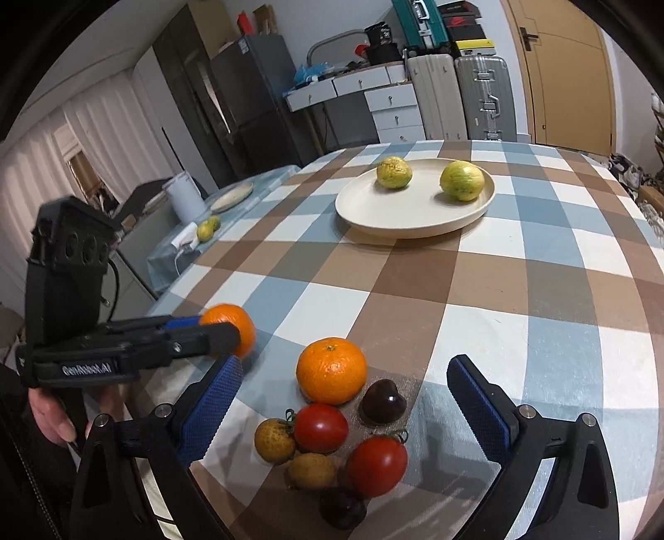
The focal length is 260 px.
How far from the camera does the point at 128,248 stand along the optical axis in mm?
892

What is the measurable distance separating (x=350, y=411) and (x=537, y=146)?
588 mm

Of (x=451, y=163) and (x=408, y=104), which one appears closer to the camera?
(x=451, y=163)

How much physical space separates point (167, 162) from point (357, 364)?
382.1 cm

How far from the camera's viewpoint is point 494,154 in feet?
1.183

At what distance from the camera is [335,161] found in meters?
0.544

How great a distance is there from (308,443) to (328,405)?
0.085 ft

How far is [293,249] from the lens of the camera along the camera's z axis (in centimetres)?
31.0

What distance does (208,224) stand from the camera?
695mm

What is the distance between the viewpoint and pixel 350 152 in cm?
57.9

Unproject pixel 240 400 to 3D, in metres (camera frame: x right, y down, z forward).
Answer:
(-0.082, 0.089, 0.176)

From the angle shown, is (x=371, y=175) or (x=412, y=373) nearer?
(x=412, y=373)

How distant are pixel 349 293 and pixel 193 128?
121.67 inches

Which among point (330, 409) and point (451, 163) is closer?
point (330, 409)

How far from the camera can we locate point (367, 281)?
22.8cm

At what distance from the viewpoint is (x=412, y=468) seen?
0.364 feet

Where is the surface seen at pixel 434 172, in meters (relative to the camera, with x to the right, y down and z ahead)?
(0.134, -0.169, 0.331)
